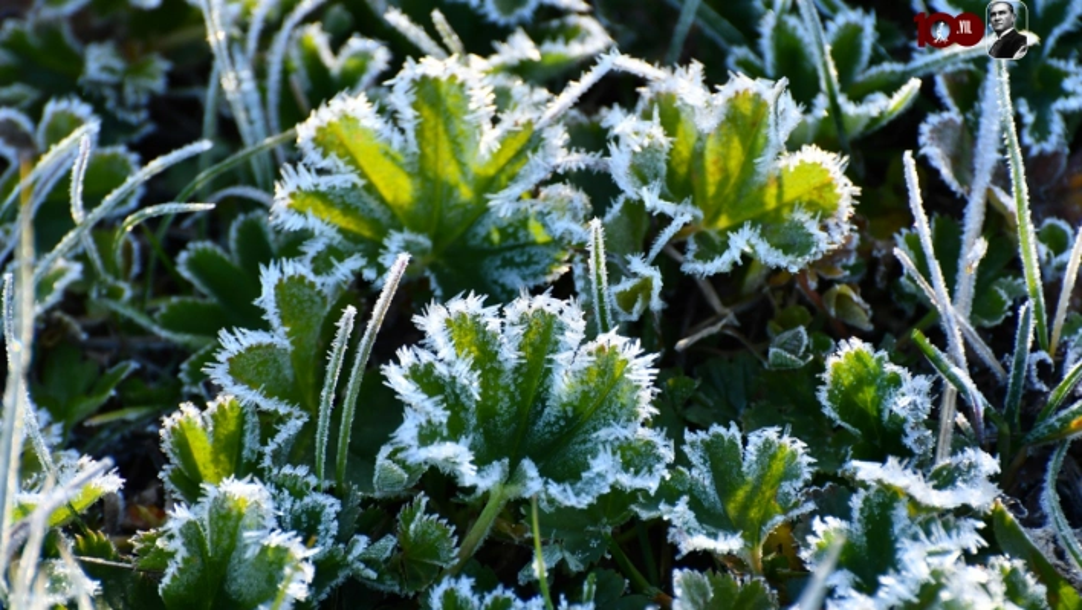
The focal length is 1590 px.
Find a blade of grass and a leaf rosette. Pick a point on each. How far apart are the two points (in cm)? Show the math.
Blade of grass: at (1023, 208), depth ≈ 24.6 cm
Leaf rosette: at (434, 181), depth ≈ 26.7 cm
Difference in the image plane ≈ 9.2 cm
Depth difference = 26.7 - 24.6 = 2.1 cm
Total distance = sqrt(difference in the image plane^2 + depth difference^2) = sqrt(9.2^2 + 2.1^2) = 9.4 cm
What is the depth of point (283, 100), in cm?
31.6
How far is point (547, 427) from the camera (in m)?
0.235
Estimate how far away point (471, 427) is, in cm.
23.3
